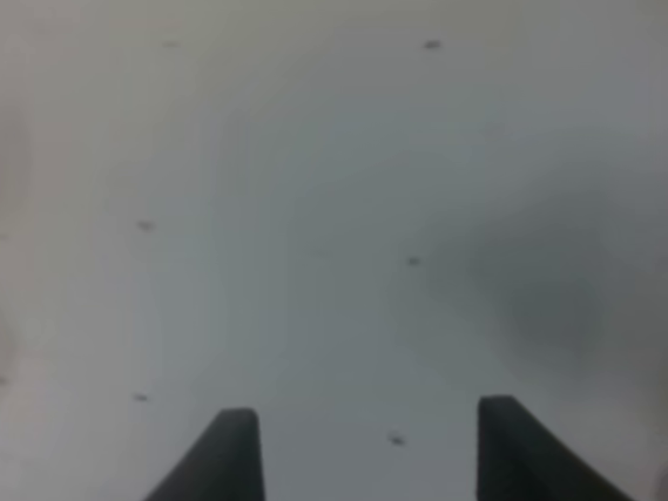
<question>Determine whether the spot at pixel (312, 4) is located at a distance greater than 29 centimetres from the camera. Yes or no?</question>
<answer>no</answer>
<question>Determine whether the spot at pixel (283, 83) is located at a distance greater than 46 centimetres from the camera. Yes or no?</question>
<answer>no</answer>
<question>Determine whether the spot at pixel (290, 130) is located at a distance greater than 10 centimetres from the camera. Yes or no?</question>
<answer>yes</answer>
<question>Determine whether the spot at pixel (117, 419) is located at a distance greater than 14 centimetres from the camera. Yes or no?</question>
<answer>yes</answer>
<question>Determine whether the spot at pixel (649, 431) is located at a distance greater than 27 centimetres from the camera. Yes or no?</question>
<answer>no</answer>
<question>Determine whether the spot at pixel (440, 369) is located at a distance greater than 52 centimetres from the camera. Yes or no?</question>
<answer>no</answer>
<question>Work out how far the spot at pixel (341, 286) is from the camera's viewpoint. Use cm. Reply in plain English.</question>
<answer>Approximately 22.4 centimetres.</answer>
